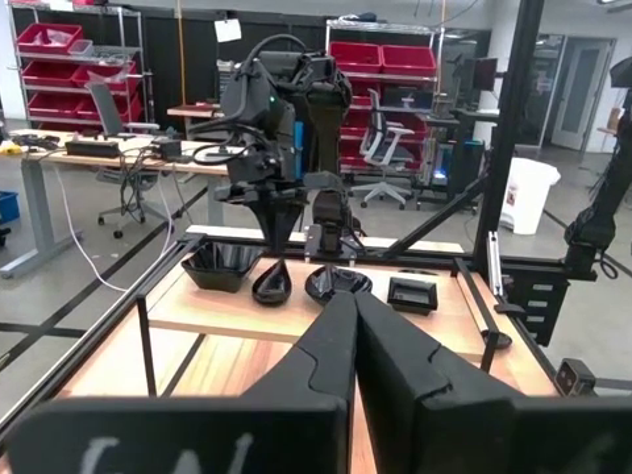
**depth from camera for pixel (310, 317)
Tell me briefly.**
The camera is separated from pixel (310, 317) by 51.4 centimetres.

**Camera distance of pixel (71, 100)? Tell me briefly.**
The depth of pixel (71, 100) is 373.9 centimetres.

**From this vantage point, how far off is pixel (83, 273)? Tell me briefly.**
In this image, the depth of pixel (83, 273) is roughly 254.5 centimetres.

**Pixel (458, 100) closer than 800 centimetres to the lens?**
yes

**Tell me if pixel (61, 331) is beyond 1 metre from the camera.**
yes

